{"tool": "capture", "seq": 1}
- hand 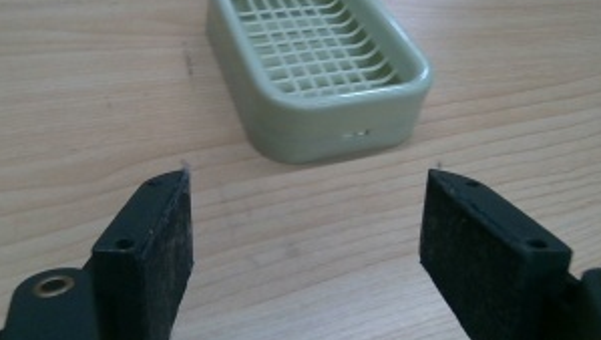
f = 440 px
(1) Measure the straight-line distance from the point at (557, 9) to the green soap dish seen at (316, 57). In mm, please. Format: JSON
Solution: {"result_mm": 213}
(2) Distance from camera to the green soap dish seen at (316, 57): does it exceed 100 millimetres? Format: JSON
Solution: {"result": true}
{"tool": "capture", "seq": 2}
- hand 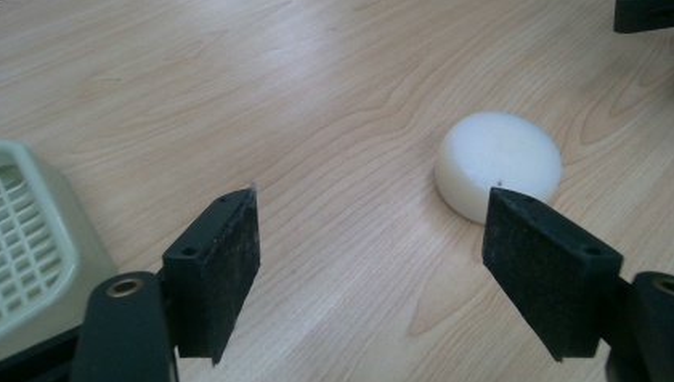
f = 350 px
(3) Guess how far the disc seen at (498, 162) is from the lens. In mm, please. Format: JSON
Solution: {"result_mm": 183}
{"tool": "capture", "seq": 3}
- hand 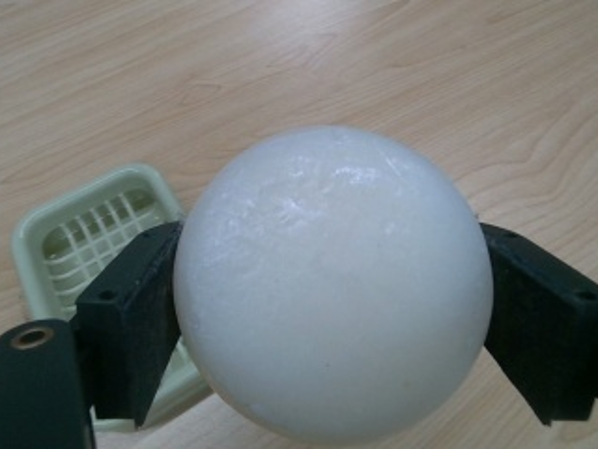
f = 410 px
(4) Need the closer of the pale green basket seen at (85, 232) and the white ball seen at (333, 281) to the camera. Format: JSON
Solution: {"result": "white ball"}
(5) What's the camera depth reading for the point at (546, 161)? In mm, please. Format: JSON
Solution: {"result_mm": 261}
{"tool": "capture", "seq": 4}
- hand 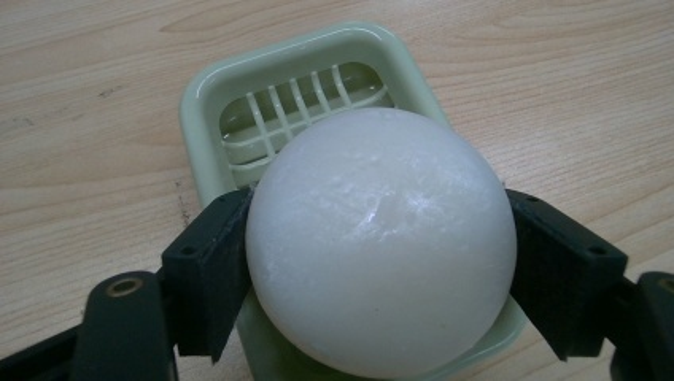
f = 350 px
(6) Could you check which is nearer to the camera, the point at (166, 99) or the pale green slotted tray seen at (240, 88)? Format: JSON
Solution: {"result": "pale green slotted tray seen at (240, 88)"}
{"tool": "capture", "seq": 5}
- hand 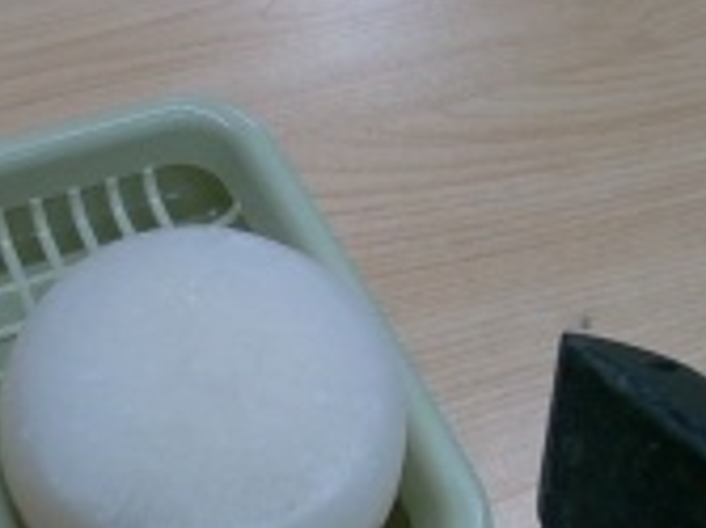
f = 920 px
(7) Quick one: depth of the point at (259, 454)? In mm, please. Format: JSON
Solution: {"result_mm": 132}
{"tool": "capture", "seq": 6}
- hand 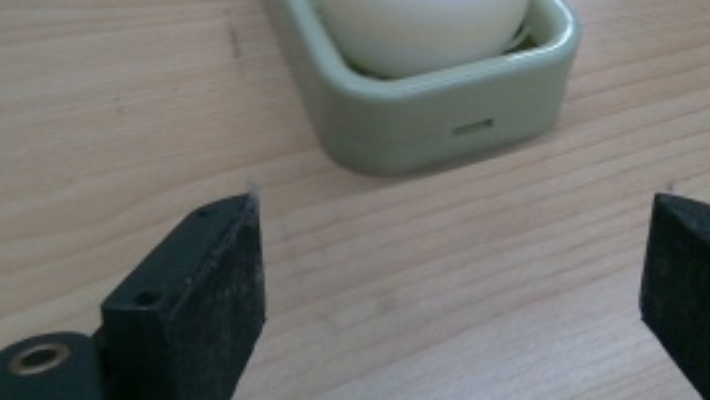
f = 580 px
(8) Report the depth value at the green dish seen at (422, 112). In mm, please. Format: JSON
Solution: {"result_mm": 161}
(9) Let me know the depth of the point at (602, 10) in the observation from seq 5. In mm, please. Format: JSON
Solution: {"result_mm": 298}
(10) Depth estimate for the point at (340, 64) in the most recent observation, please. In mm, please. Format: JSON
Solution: {"result_mm": 161}
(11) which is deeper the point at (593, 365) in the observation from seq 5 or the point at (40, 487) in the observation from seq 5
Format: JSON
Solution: {"result": "point at (40, 487) in the observation from seq 5"}
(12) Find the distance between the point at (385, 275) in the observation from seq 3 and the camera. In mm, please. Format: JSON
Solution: {"result_mm": 69}
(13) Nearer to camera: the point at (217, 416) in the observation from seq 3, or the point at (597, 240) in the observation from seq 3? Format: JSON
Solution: {"result": "point at (217, 416) in the observation from seq 3"}
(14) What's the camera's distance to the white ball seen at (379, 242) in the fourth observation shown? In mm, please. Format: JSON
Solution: {"result_mm": 68}
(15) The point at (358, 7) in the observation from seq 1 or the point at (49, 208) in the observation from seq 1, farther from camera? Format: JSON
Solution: {"result": "point at (358, 7) in the observation from seq 1"}
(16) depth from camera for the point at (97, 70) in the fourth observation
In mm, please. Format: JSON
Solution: {"result_mm": 158}
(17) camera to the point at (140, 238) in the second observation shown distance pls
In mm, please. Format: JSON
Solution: {"result_mm": 199}
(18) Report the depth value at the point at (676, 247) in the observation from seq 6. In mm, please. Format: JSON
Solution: {"result_mm": 85}
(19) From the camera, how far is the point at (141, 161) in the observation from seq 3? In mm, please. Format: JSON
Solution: {"result_mm": 254}
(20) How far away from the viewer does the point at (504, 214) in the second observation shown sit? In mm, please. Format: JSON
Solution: {"result_mm": 90}
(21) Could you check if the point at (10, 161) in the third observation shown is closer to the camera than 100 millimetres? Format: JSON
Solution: {"result": false}
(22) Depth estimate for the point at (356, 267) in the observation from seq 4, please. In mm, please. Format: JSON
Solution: {"result_mm": 67}
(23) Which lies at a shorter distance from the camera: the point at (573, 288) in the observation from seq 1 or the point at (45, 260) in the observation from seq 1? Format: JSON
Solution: {"result": "point at (573, 288) in the observation from seq 1"}
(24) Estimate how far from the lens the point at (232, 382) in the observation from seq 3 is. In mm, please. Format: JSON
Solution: {"result_mm": 70}
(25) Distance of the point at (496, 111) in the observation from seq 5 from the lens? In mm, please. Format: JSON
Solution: {"result_mm": 264}
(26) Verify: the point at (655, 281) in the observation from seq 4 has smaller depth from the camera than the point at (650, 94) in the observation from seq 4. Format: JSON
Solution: {"result": true}
